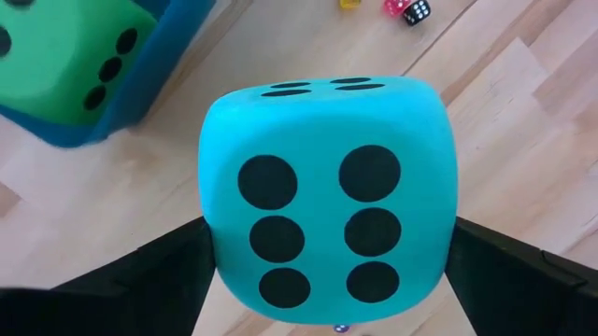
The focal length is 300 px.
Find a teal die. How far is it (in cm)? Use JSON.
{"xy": [329, 160], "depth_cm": 8.3}
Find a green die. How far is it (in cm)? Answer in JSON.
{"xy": [71, 40], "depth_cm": 14.6}
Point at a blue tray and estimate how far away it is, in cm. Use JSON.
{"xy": [177, 24], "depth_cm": 18.7}
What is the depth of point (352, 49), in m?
0.232
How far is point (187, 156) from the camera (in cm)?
23.9
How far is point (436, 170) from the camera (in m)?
0.084
